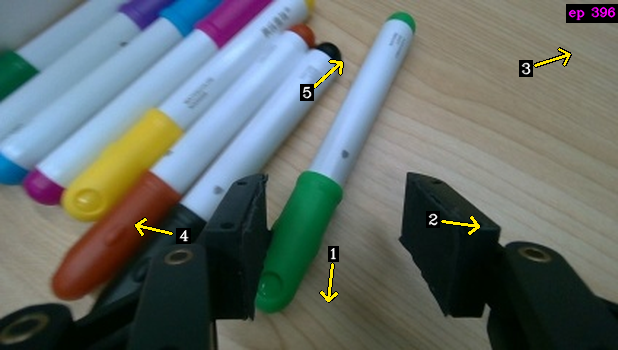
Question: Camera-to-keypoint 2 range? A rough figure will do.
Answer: About 67 millimeters.

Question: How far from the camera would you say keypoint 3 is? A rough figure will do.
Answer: About 147 millimeters.

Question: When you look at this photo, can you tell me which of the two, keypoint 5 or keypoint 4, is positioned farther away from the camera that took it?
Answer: Keypoint 5.

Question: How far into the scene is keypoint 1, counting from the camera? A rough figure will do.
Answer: About 109 millimeters.

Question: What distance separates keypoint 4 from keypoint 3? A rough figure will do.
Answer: About 198 millimeters.

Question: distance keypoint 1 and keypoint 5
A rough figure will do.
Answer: About 96 millimeters.

